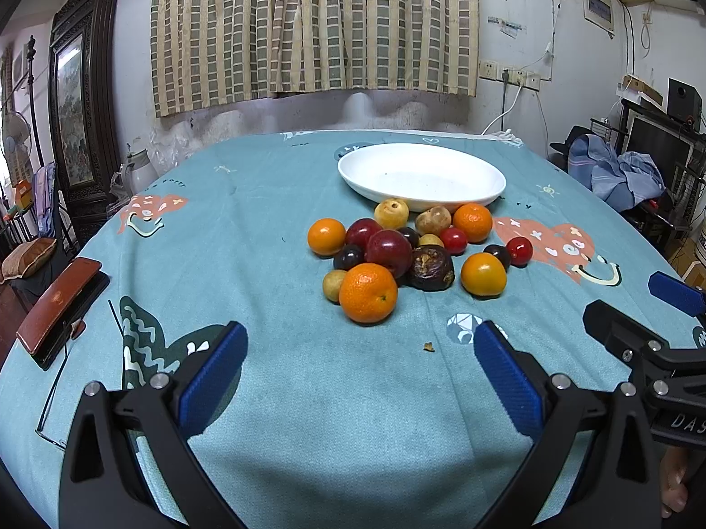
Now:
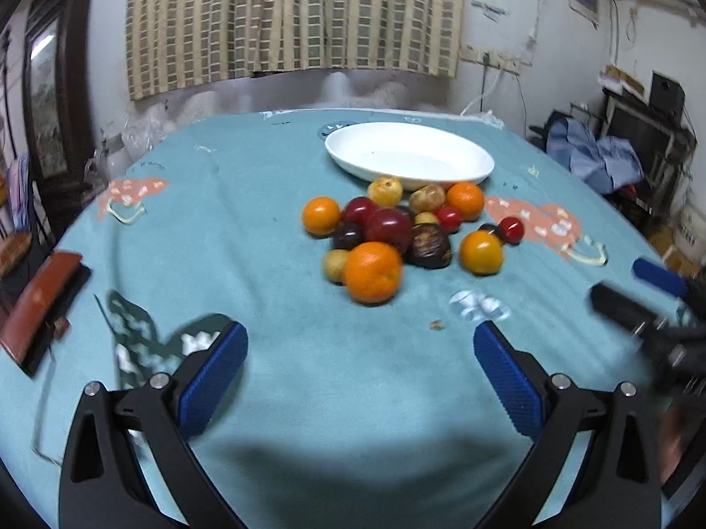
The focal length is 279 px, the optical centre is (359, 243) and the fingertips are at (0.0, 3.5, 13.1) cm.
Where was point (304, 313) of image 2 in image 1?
[301, 330]
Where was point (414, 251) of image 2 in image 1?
[415, 272]
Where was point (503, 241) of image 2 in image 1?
[508, 263]
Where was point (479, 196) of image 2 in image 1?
[487, 216]
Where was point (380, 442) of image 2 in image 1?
[359, 457]
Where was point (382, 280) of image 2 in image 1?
[375, 301]
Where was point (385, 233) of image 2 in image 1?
[384, 254]
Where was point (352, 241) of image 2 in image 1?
[353, 262]
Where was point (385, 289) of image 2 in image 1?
[378, 310]
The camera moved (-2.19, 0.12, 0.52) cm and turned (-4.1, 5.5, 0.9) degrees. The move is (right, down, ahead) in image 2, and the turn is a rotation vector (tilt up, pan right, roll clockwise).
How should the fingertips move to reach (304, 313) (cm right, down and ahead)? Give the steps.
In image 1: (301, 330)
Lens distortion: small
Corrected for the turn = (301, 330) rotated by (4.1, -5.5, -0.9) degrees = (275, 311)
Parallax in x = 275 - 304 = -29 px
Pixels from centre = 275 - 359 = -84 px
Depth = (focal length * move right - pixels from centre * move ahead) / parallax = (279 * (-2.19) - (-84) * 0.52) / (-29) = (-611.01 - (-43.68)) / (-29) = -567.33 / (-29) = 19.6 cm
Right of the camera: about -4.0 cm
Down from the camera: about 5.1 cm
Offset = (right, down, depth) - fingertips = (-4.0, 5.1, 19.6) - (0.0, 3.5, 13.1) = (-4.0, 1.6, 6.5) cm
Would closing now pinch that exact spot? no
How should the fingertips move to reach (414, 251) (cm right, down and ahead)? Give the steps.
In image 1: (415, 272)
Lens distortion: small
Corrected for the turn = (415, 272) rotated by (4.1, -5.5, -0.9) degrees = (388, 251)
Parallax in x = 388 - 414 = -26 px
Pixels from centre = 388 - 359 = 29 px
Depth = (focal length * move right - pixels from centre * move ahead) / parallax = (279 * (-2.19) - 29 * 0.52) / (-26) = (-611.01 - 15.08) / (-26) = -626.09 / (-26) = 24.1 cm
Right of the camera = (x - centre x) * depth / focal length = (414 - 359) * 24.1 / 279 = 4.8 cm
Down from the camera = (y - centre y) * depth / focal length = (251 - 243) * 24.1 / 279 = 0.7 cm
Offset = (right, down, depth) - fingertips = (4.8, 0.7, 24.1) - (0.0, 3.5, 13.1) = (4.8, -2.8, 11.0) cm
Would closing now pinch that exact spot? no
